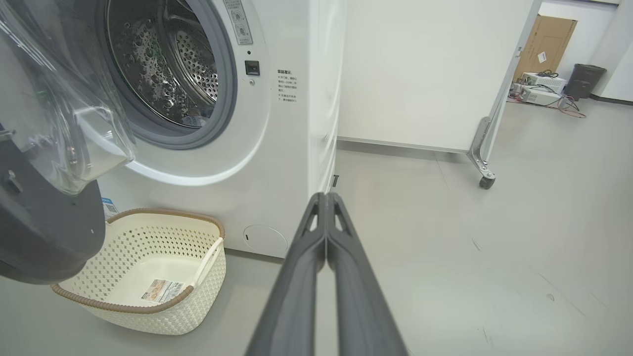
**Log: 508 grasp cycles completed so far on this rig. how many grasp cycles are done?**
508 grasp cycles

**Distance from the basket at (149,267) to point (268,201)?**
That's roughly 39.9 centimeters.

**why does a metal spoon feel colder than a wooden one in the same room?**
Metal conducts heat away from your hand faster than wood does.

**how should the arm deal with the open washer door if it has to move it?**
Swing it gently about its hinge and don't push down on it.

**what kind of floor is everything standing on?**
smooth grey floor

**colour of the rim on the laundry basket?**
brown

